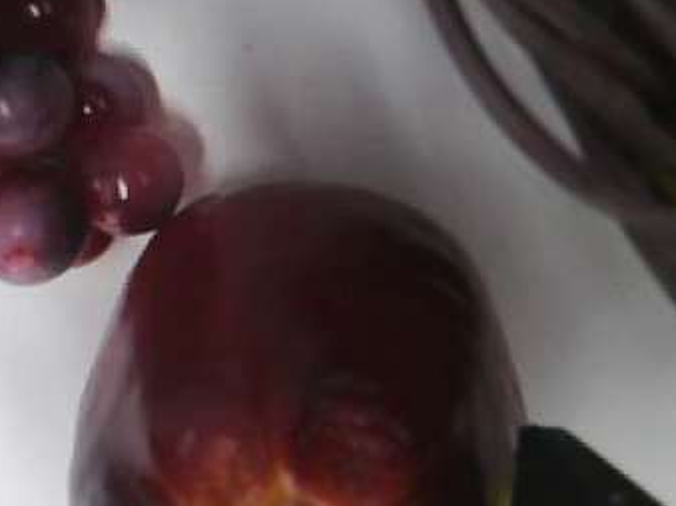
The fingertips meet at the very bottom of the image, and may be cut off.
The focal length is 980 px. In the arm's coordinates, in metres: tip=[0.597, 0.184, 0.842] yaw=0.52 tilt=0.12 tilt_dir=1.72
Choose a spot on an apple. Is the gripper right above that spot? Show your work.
Apple: pixel (296, 435)
Going straight down, the gripper lands at: (249, 503)
Offset right in the picture ≈ 0.004 m
Offset up in the picture ≈ 0.013 m
Picture right, in the arm's axes = (cos(yaw), sin(yaw)) = (cos(0.52), sin(0.52)) = (0.868, 0.497)
Picture up, in the arm's axes = (-sin(yaw), cos(yaw)) = (-0.497, 0.868)
Move = offset right × picture right + offset up × picture up = 0.004 × (0.868, 0.497) + 0.013 × (-0.497, 0.868) = (-0.003, 0.013) m
New position = tip + move = (0.597, 0.184) + (-0.003, 0.013) = (0.594, 0.197) m
Distance to move = √((-0.003)² + 0.013²) = 0.013 m
Lined up (within 0.02 m)? 0.013 < 0.02, so yes
